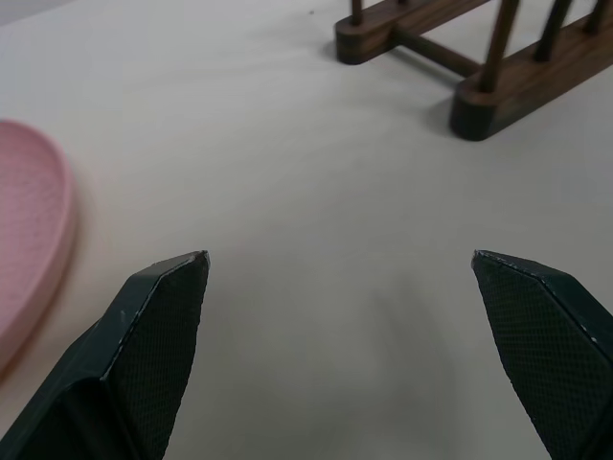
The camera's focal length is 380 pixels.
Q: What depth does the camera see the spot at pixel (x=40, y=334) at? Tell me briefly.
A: Close to 15.3 cm.
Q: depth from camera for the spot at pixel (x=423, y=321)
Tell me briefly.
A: Depth: 12.9 cm.
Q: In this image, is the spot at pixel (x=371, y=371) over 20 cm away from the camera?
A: No
